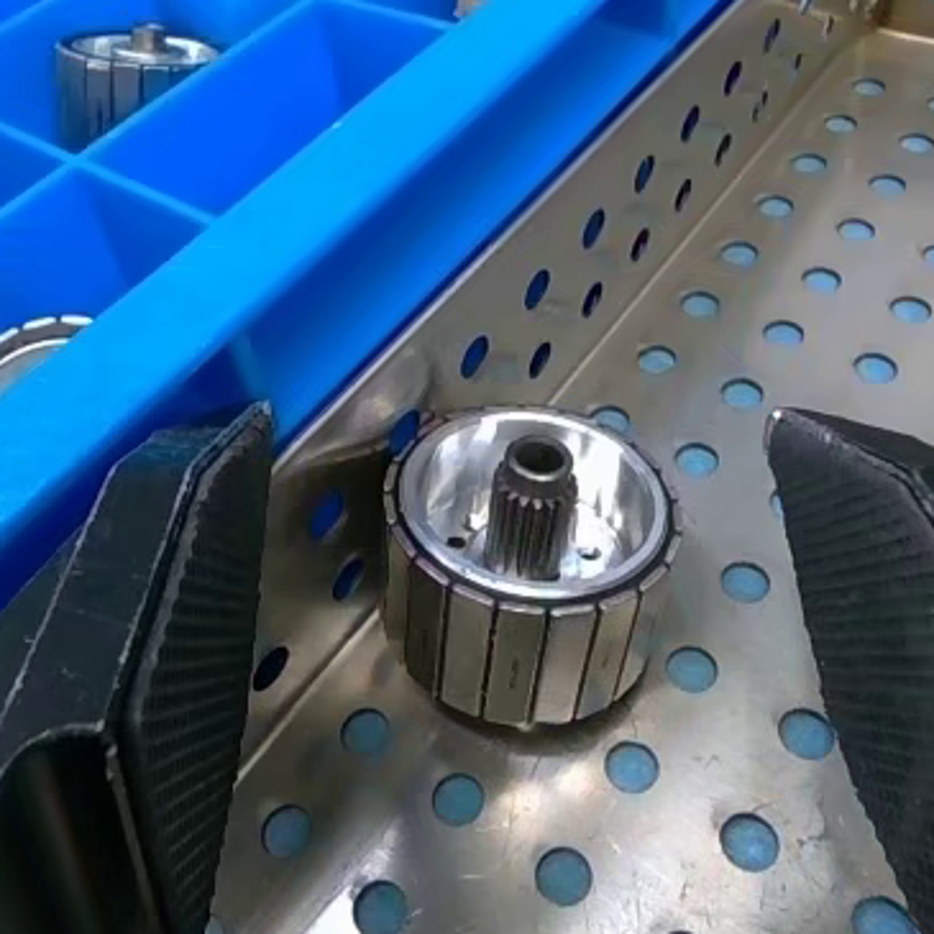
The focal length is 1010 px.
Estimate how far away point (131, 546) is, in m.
0.077
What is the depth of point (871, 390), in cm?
15.3
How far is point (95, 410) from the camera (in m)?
0.087
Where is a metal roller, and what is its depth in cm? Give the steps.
Position in the image: (530, 523)
Edges: (532, 410), (532, 722)
Apparent size = 722 − 410 = 312 px
True size ≈ 3.8 cm
Depth = focal length × true size ÷ apparent size = 1010 × 3.8 ÷ 312 = 12.3 cm
